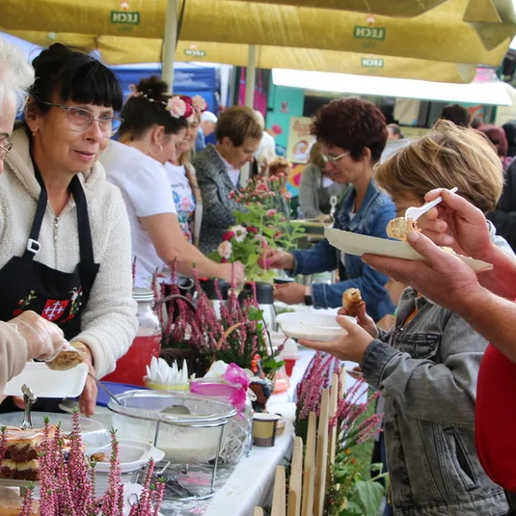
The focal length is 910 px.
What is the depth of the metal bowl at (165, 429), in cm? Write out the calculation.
Endpoints: (107, 404), (225, 427)
Actual size ≈ 28.6 cm
Apparent size = √((225 - 107)² + (427 - 404)²) = 120 px
Distance from the camera = focal length × actual size / apparent size = 910 × 28.6 / 120 = 216.9 cm
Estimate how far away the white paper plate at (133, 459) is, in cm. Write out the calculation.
Endpoints: (96, 472), (162, 450)
Actual size ≈ 14.8 cm
Apparent size = √((162 - 96)² + (472 - 450)²) = 70 px
Distance from the camera = focal length × actual size / apparent size = 910 × 14.8 / 70 = 192.4 cm
